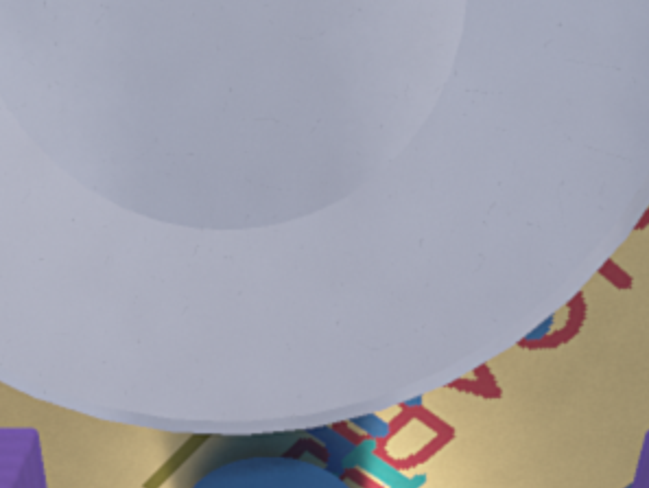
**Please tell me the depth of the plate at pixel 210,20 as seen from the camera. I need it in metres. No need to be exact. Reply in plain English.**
Maybe 0.12 m.

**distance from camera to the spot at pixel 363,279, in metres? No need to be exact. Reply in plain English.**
Estimated at 0.14 m.

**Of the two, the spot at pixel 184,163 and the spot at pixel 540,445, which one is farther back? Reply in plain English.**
I'd go with the spot at pixel 540,445.

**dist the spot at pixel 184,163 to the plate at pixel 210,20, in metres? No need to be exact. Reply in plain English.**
roughly 0.03 m

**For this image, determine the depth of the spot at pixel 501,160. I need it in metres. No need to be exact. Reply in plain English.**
It's roughly 0.13 m from the lens.

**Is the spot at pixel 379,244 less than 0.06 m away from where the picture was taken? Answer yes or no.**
No.

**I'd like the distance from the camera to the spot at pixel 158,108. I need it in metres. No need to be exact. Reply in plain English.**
Around 0.13 m.

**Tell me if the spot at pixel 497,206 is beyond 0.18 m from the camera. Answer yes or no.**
No.

